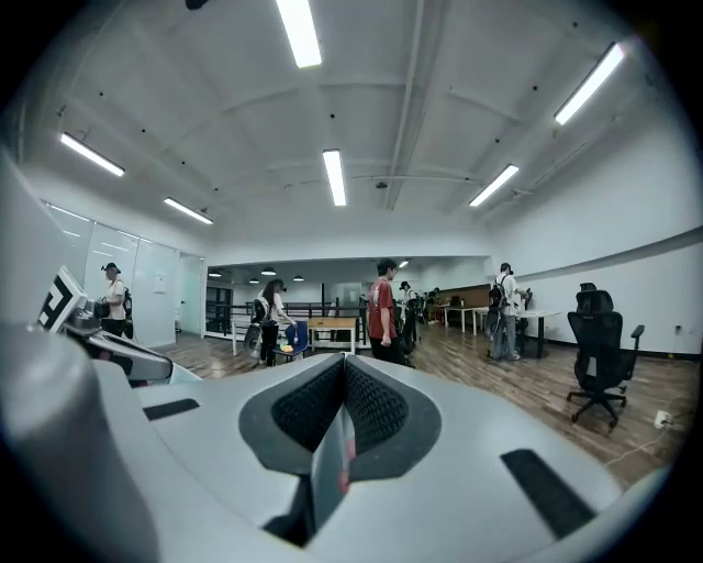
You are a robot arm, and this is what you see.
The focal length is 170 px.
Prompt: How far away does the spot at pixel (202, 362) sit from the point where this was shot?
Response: 2.26 m.

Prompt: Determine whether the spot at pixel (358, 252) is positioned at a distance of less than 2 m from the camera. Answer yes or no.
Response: No.

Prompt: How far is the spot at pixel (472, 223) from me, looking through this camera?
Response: Roughly 3.75 m.

